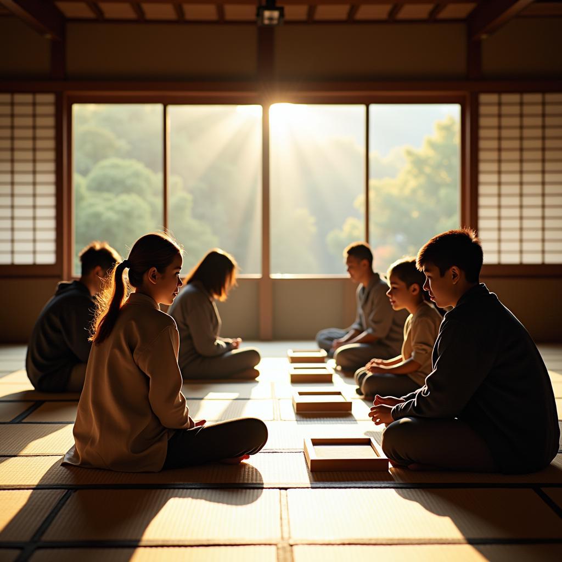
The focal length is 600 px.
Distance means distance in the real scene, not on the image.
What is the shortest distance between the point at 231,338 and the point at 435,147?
12007 mm

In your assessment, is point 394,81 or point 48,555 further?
point 394,81

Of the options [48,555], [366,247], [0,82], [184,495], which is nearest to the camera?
[48,555]

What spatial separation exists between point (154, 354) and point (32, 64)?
4816 mm

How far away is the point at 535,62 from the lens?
5777 mm

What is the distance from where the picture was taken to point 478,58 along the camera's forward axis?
5742 millimetres

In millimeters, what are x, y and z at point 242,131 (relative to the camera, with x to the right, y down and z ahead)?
(-1044, -4092, 16500)

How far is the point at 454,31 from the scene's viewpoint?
226 inches

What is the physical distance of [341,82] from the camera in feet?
18.9

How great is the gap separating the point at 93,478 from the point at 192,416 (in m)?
0.91

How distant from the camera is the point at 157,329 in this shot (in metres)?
1.98

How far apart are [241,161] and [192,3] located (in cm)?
1113

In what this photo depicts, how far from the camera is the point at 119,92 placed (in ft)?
18.8

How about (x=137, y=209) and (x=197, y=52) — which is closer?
(x=197, y=52)

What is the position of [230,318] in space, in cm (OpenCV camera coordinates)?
(-50, 37, 596)

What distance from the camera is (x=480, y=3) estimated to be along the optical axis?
17.6 ft

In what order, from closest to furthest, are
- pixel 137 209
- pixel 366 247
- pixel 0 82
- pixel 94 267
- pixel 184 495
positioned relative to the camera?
1. pixel 184 495
2. pixel 94 267
3. pixel 366 247
4. pixel 0 82
5. pixel 137 209

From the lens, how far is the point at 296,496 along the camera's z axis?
1874mm

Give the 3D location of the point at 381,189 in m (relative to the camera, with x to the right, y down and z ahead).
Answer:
(2.79, -2.53, 16.72)

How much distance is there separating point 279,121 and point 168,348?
1577cm

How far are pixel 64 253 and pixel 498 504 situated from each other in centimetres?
491

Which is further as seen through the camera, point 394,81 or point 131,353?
point 394,81

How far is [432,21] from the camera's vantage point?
18.7 ft
